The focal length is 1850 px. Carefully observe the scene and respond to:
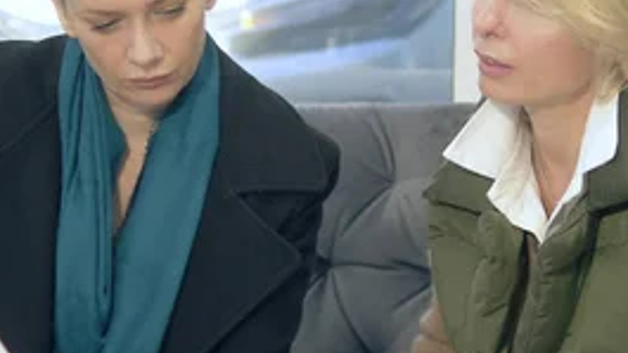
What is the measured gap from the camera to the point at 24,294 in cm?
194

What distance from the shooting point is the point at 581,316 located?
1.80 m

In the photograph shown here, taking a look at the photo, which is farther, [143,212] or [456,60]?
[456,60]

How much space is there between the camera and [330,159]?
2035 millimetres

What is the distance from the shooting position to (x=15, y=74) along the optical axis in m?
2.03

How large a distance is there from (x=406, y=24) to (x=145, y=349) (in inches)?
47.0

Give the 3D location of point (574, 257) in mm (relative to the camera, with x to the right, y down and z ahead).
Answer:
(251, 78, 1775)

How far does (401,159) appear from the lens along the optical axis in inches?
101

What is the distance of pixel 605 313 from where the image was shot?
70.3 inches

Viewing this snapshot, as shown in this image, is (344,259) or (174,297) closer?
(174,297)

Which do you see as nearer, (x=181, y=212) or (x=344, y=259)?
(x=181, y=212)

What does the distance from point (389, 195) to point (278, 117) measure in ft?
1.76

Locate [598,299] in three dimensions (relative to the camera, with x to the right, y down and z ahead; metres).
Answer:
(0.28, 0.12, 1.79)

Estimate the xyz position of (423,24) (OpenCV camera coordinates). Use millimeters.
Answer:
(176, -244, 2983)

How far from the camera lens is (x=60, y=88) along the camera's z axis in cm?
200

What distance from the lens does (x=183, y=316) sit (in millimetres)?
1945

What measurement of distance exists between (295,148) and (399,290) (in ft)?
1.80

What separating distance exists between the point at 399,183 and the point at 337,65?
1.74 feet

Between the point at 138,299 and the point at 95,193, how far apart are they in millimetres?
122

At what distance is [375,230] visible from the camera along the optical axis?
2.52m

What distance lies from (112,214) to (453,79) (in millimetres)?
1084
